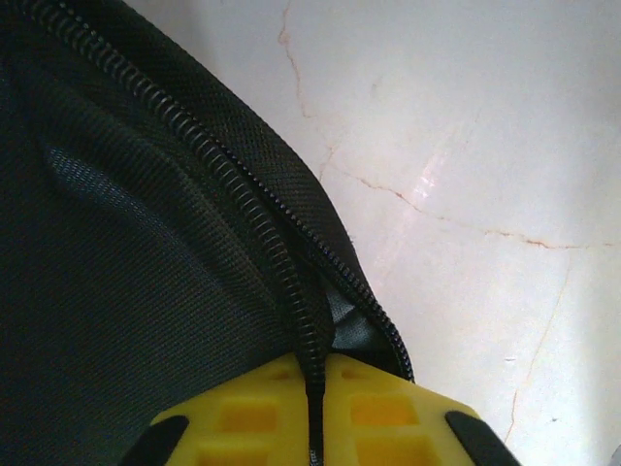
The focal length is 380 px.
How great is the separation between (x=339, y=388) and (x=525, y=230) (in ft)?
0.477

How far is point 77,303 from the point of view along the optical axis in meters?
0.125

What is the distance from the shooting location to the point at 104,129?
0.093 meters

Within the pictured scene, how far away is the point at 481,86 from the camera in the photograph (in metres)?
0.161

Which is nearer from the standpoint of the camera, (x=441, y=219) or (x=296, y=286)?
(x=296, y=286)

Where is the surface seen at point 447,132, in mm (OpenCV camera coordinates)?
(58, -42, 161)

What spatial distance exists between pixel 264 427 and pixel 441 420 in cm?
3.0

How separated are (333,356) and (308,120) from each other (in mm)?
93

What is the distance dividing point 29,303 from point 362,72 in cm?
14.4

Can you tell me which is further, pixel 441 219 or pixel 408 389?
pixel 441 219

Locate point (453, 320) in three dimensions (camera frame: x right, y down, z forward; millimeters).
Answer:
(67, 41, 178)

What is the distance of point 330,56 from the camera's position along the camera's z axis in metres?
0.144

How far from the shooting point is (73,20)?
0.078 metres

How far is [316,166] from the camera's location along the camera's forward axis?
150 millimetres

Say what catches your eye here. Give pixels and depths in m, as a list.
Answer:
- zipper (243, 209): 0.083 m

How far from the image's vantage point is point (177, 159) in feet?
0.295

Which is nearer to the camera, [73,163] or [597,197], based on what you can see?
[73,163]

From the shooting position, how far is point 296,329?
84mm
